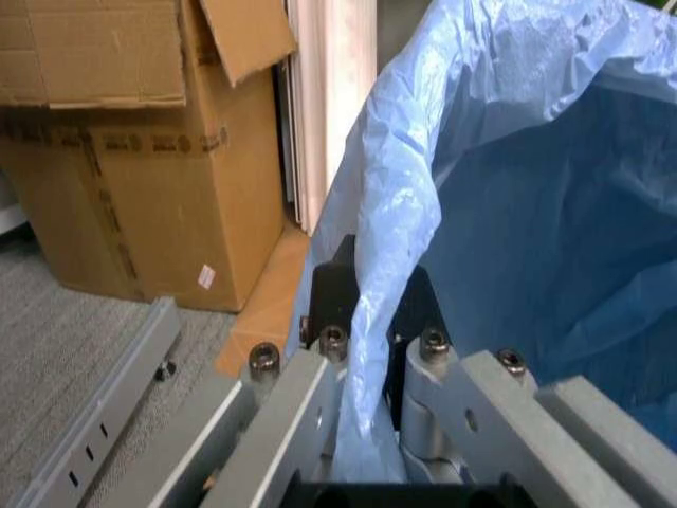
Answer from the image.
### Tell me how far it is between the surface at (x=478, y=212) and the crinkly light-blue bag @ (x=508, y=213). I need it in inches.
0.7 inches

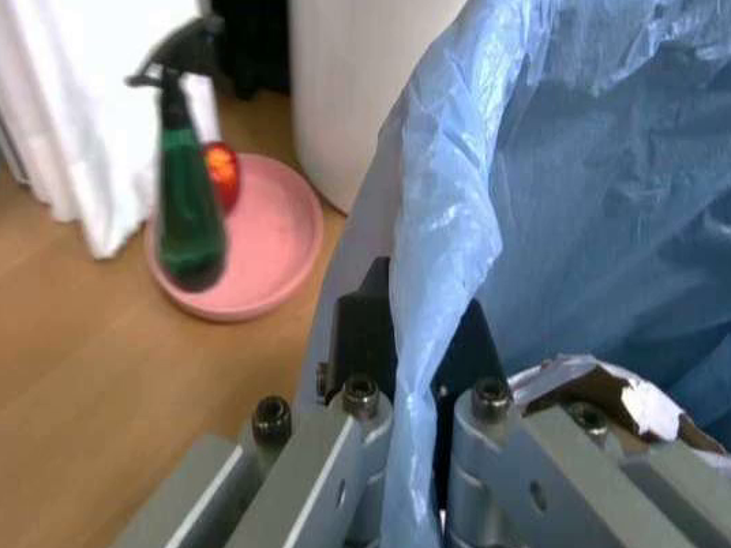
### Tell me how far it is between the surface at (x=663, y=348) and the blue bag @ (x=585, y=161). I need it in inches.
3.9 inches

